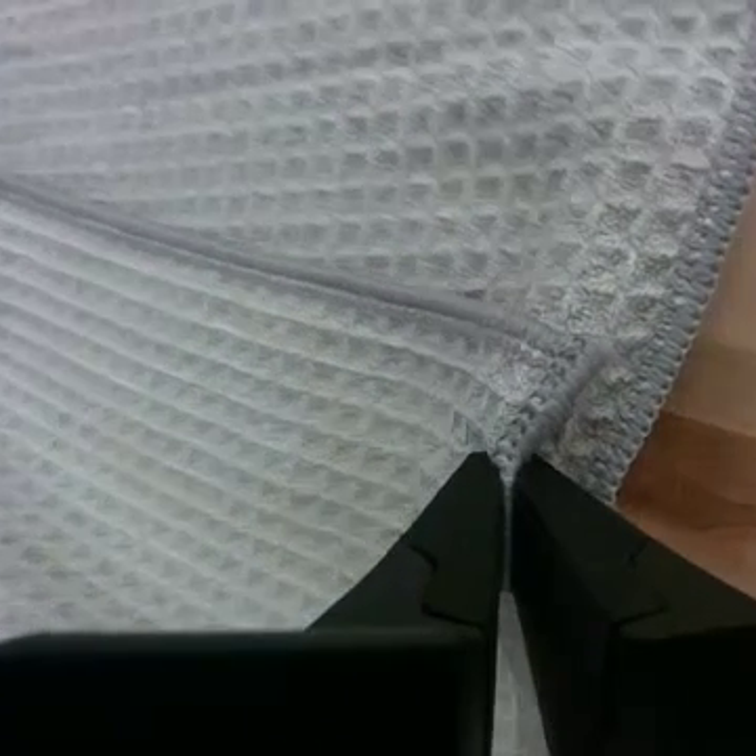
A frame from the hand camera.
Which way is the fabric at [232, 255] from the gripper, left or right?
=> Left, that's it.
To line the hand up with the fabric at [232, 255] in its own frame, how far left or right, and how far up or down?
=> Go 57 mm left and 28 mm up.
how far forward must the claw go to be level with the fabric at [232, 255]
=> 51 mm forward.
